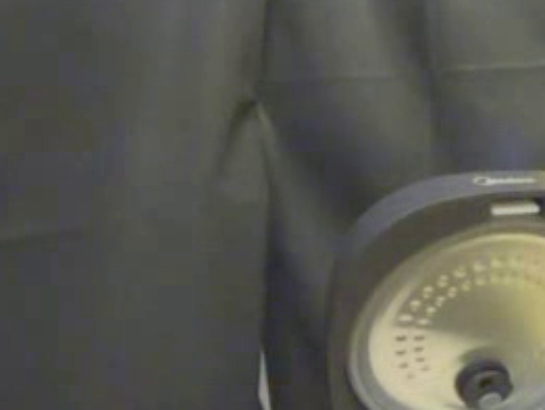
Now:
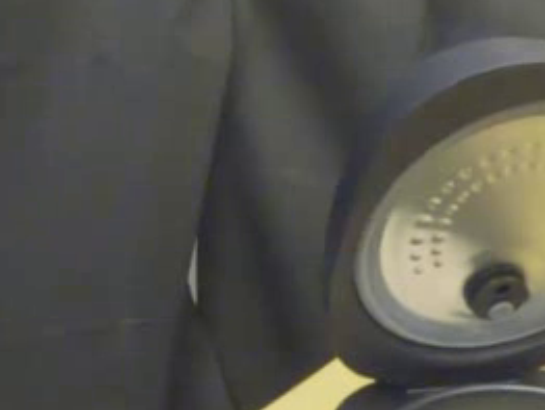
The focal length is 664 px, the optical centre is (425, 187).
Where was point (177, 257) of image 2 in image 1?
[246, 381]
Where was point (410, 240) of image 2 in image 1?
[394, 350]
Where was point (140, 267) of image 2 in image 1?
[215, 391]
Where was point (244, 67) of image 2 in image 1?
[284, 202]
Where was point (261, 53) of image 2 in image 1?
[296, 187]
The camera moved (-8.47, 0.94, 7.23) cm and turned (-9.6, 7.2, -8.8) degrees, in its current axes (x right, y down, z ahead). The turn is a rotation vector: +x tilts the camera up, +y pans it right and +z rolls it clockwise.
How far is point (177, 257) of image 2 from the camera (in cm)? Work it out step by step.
Same point in image 1: (246, 381)
Lens distortion: too large to triangulate
Depth by eye: about 97.7 cm
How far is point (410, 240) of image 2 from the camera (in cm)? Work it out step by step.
Same point in image 1: (394, 350)
Lens distortion: too large to triangulate
Depth by eye: about 40.5 cm
